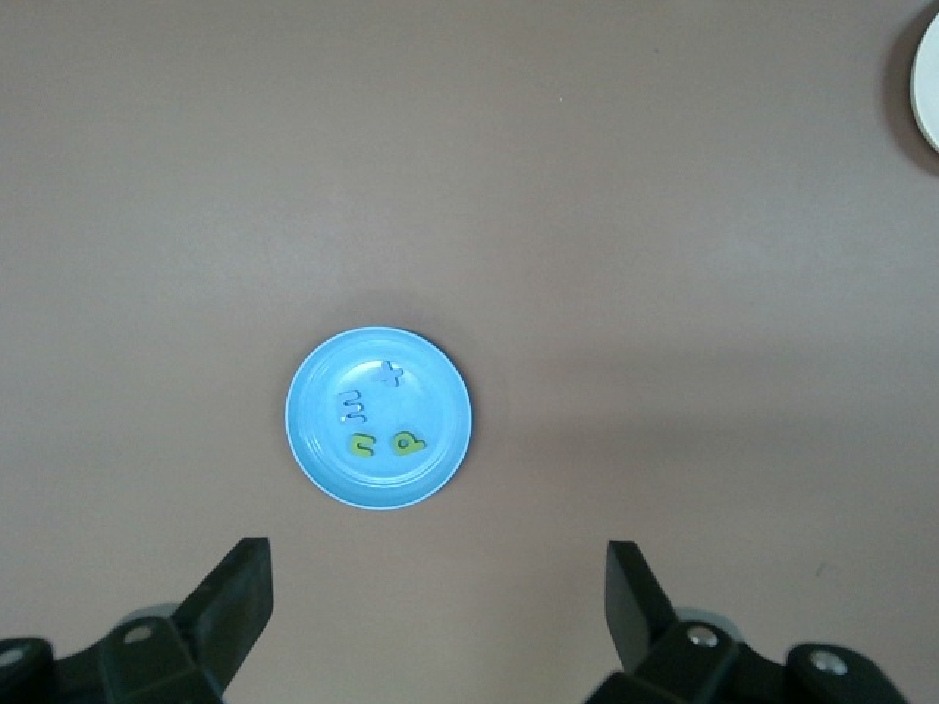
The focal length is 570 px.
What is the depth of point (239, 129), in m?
0.596
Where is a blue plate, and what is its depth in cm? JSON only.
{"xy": [379, 417], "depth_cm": 62.5}
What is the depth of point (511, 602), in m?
0.654
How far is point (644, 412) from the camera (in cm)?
62.8
